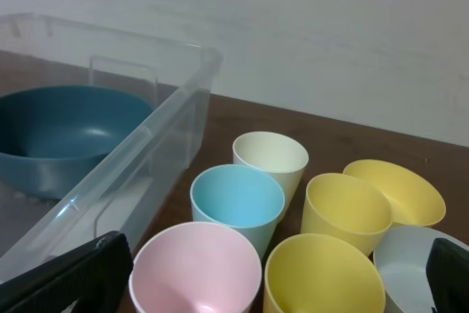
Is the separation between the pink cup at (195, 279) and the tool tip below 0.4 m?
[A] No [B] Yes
B
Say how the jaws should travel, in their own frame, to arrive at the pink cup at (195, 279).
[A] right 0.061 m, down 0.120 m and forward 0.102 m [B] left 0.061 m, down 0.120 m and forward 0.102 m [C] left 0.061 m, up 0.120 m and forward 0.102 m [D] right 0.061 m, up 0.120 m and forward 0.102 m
B
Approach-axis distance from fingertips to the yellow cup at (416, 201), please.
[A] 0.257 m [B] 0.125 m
A
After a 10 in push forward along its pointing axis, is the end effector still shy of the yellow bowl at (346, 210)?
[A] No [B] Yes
A
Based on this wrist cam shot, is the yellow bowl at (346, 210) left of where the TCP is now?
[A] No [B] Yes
A
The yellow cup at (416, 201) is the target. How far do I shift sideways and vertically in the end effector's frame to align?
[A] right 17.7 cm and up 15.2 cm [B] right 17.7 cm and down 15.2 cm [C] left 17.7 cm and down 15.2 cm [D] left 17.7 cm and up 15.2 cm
B
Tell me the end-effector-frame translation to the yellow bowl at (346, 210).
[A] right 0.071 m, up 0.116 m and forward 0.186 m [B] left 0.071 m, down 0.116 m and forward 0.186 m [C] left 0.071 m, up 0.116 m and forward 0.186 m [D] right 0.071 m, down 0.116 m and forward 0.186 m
D
